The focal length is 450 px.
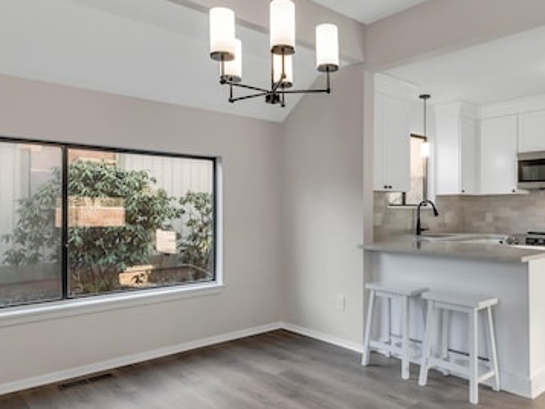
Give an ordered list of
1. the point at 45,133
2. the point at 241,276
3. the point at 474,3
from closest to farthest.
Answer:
the point at 474,3 < the point at 45,133 < the point at 241,276

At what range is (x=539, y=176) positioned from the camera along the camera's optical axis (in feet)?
15.3

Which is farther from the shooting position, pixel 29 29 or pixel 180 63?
pixel 180 63

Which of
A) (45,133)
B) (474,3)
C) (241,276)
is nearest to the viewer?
(474,3)

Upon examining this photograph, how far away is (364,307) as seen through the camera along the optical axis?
3.70 meters

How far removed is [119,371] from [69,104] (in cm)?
204

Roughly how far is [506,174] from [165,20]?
4.05m

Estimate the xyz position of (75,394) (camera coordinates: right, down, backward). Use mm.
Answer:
(-1279, 1264, -3226)

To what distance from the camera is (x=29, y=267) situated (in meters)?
3.54

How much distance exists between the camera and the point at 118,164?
12.8ft

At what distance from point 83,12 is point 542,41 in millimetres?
3294

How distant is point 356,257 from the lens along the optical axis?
376 centimetres

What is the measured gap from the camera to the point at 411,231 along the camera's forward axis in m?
4.99

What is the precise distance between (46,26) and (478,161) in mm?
4620

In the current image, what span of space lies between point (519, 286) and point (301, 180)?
2248 millimetres

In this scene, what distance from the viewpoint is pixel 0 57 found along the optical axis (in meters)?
3.20

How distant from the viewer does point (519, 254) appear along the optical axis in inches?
111

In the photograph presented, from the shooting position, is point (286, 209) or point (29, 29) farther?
point (286, 209)

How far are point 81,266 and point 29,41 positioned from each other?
5.41ft

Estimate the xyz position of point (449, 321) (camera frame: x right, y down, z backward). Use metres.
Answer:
(1.34, 0.88, -3.22)

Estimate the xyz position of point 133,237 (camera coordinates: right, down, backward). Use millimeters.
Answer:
(-1141, 276, -4014)

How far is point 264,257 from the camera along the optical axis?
4.59m
